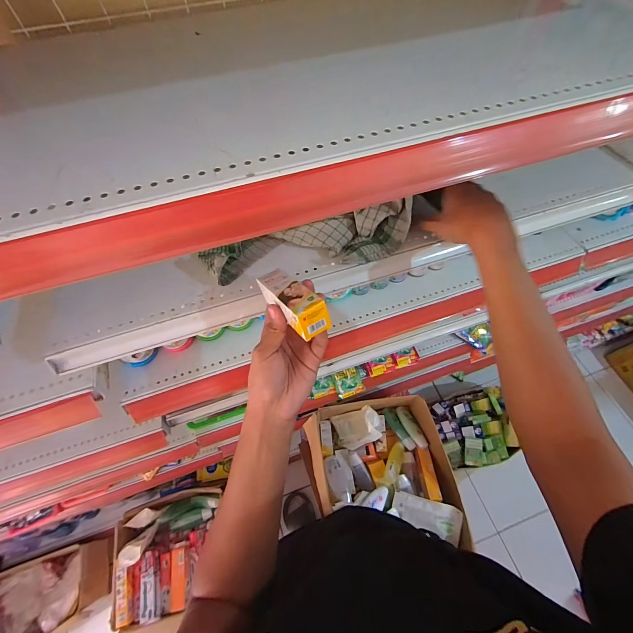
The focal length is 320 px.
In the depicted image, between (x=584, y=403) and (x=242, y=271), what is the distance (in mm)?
402

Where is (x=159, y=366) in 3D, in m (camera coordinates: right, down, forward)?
(-0.258, 0.082, 0.526)

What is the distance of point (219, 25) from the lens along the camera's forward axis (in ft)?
1.48

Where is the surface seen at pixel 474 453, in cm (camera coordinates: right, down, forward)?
(58.1, 50.3, 117.9)

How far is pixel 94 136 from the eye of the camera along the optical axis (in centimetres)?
51.6

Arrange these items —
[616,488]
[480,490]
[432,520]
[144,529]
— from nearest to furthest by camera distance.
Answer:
[616,488], [432,520], [144,529], [480,490]

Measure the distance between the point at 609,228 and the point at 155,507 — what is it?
1.44 meters

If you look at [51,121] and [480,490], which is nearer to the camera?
[51,121]

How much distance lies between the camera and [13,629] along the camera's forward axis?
42.55 inches

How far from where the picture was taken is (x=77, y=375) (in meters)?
0.45

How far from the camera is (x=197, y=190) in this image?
251 mm

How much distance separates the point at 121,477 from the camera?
1004 millimetres

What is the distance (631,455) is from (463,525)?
1.26 metres

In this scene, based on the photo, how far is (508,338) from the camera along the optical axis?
0.34 metres

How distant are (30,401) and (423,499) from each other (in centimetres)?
85.3

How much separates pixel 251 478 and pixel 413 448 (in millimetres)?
716

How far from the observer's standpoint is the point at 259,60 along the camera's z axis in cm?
50.0

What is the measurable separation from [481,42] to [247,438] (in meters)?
0.75

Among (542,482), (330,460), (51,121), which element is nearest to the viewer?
(542,482)

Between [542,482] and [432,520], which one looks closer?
[542,482]

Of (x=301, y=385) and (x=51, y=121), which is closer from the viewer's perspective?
(x=301, y=385)

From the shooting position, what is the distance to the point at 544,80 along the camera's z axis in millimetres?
570

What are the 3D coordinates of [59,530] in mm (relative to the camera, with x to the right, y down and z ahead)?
(-954, 796, 1192)
